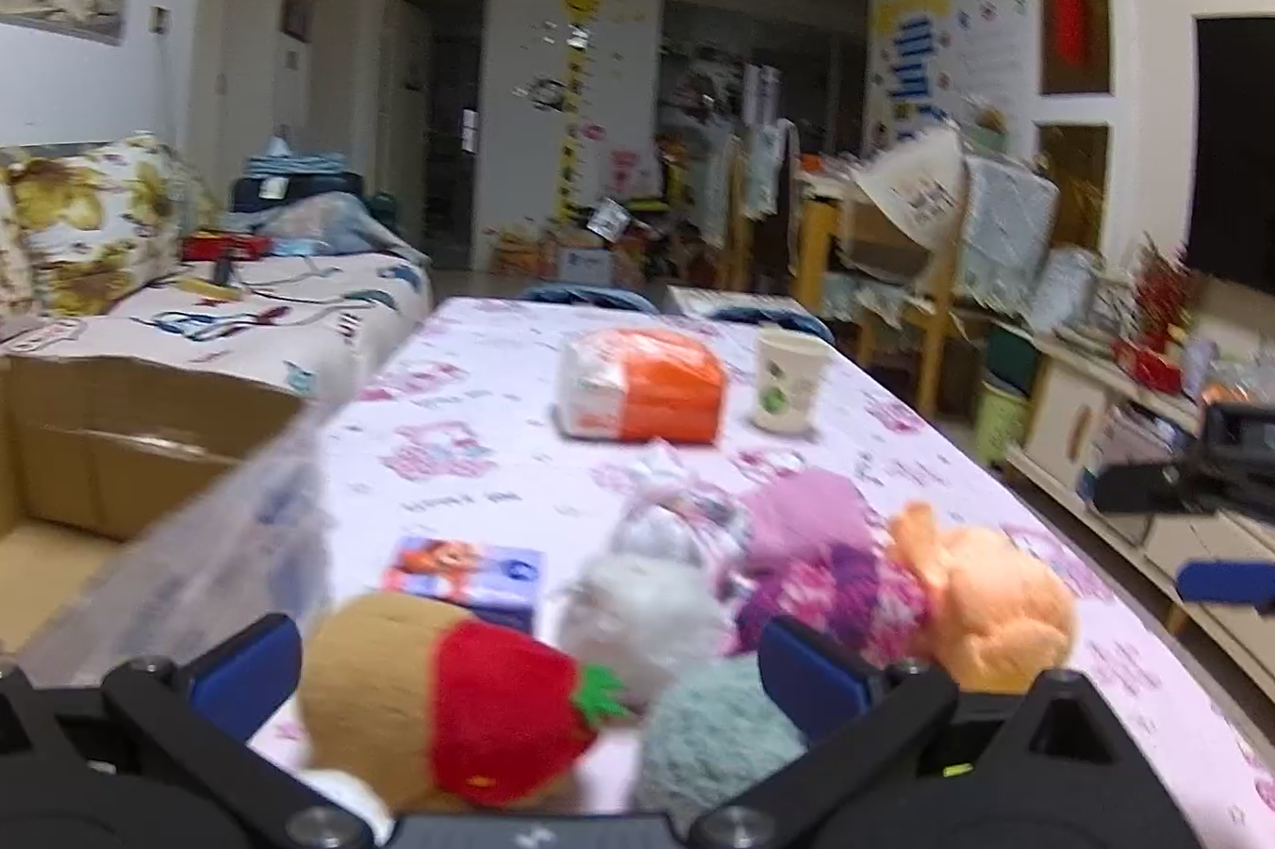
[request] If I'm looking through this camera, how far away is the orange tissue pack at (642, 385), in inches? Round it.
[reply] About 19 in
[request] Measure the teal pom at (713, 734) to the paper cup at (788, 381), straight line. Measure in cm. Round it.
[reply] About 40 cm
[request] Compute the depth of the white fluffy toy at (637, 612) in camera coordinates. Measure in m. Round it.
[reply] About 0.24 m
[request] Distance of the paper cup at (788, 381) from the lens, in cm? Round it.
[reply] About 53 cm
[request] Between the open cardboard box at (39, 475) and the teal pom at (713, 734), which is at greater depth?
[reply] The open cardboard box
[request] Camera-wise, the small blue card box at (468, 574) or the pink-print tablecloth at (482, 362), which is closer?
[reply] The small blue card box
